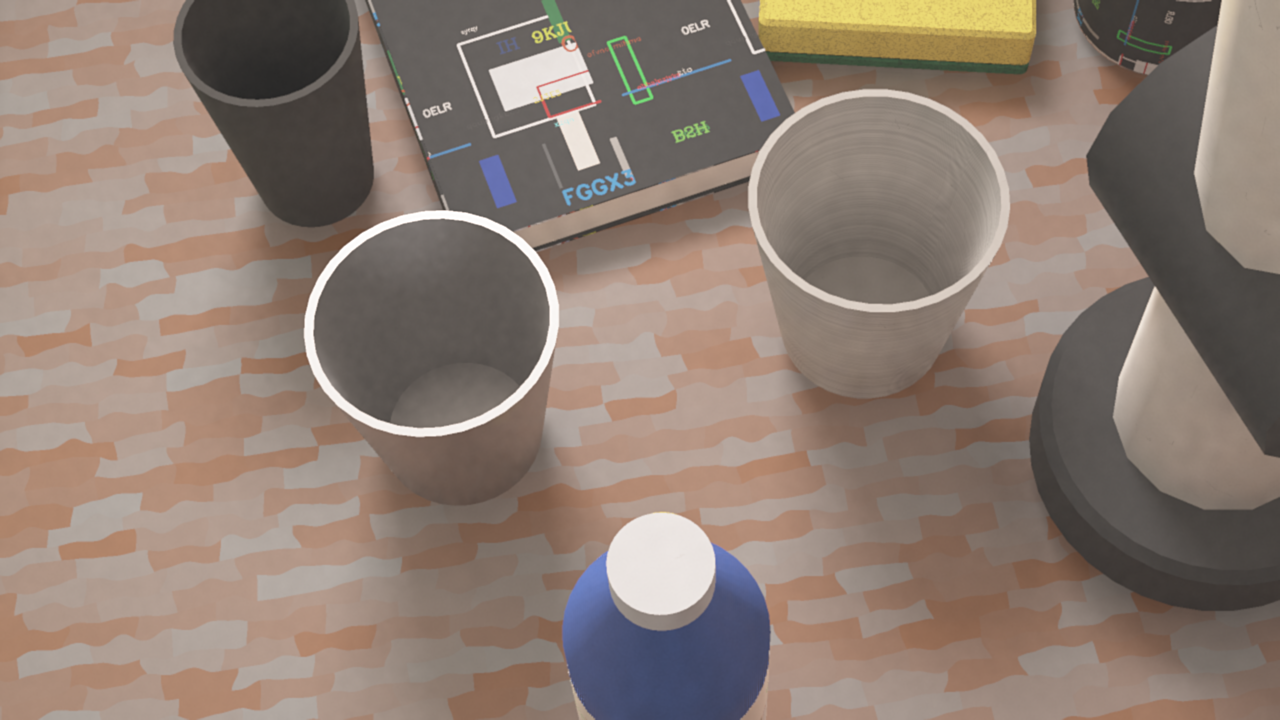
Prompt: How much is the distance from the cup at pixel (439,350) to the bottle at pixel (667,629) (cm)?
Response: 24.8 centimeters

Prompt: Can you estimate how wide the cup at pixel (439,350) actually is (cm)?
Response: 8.7 centimeters

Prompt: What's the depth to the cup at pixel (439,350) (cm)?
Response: 77.6 centimeters

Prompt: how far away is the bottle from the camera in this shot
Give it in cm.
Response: 55.7 centimeters

